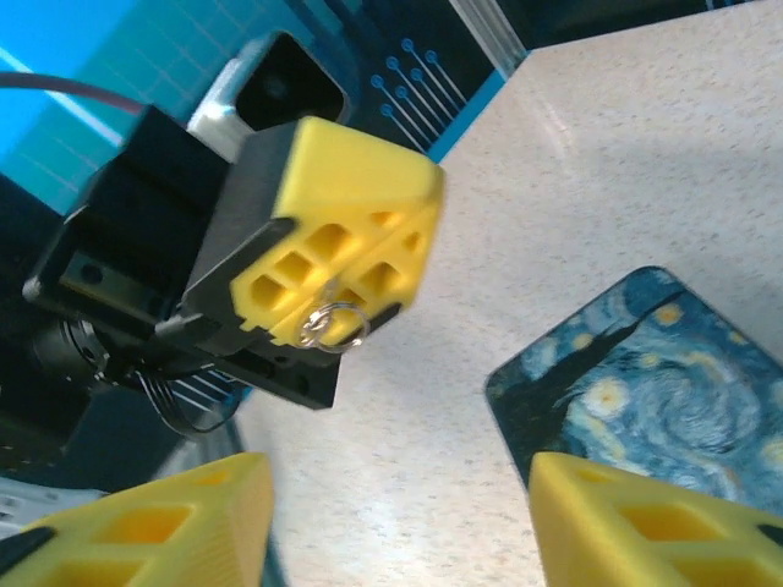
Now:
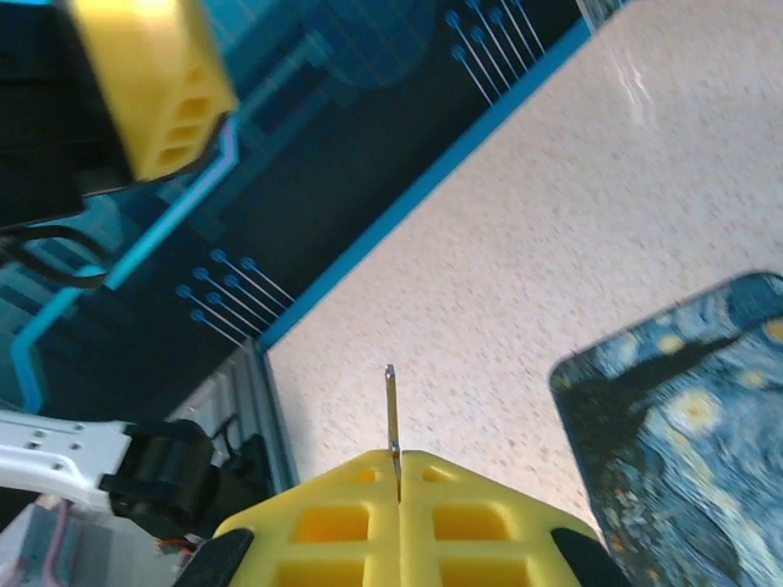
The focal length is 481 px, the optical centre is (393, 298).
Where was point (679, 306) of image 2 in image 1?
[586, 306]
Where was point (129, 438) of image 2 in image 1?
moved
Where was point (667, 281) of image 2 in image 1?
[588, 290]
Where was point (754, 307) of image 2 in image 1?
[645, 298]
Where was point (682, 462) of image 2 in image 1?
[600, 445]
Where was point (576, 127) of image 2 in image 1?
[499, 164]
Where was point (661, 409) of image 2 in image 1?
[579, 400]
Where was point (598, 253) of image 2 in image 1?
[528, 273]
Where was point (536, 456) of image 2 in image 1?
[492, 471]
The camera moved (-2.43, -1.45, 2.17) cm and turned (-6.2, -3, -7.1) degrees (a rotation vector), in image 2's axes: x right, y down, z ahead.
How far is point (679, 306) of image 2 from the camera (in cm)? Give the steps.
Same point in image 1: (586, 306)
Lens distortion: small
Without the rotation = (586, 306) rotated by (6.2, 3, 7.1) degrees = (617, 280)
Parallax in x = 617 - 679 = -62 px
Pixels from centre = 617 - 393 = 224 px
Depth = (focal length · move right - pixels from centre · move ahead) / parallax = (481 · (-2.43) - 224 · 2.17) / (-62) = (-1168.83 - 486.08) / (-62) = -1654.91 / (-62) = 26.7 cm
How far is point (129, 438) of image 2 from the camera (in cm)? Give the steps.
Same point in image 1: it moved, so can't triangulate
Estimated depth ≈ 40.4 cm
